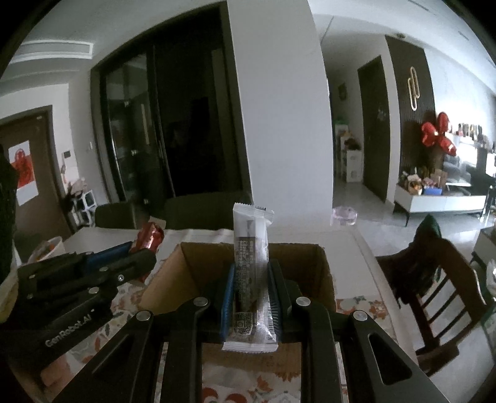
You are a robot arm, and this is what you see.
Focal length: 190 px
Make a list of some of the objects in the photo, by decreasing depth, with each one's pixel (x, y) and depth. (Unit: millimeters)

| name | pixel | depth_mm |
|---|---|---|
| clear plastic container | [341, 215] | 1587 |
| dark chair | [124, 215] | 768 |
| dark chair | [213, 211] | 680 |
| cardboard box | [182, 278] | 300 |

